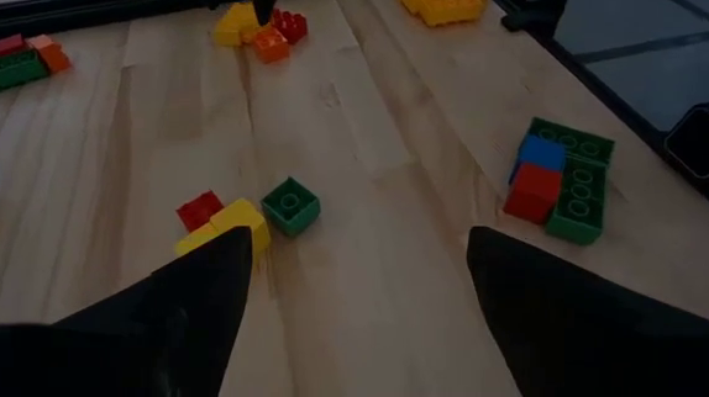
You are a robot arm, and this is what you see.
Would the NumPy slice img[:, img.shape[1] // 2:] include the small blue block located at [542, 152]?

yes

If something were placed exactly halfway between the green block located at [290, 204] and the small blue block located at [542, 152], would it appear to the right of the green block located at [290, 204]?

yes

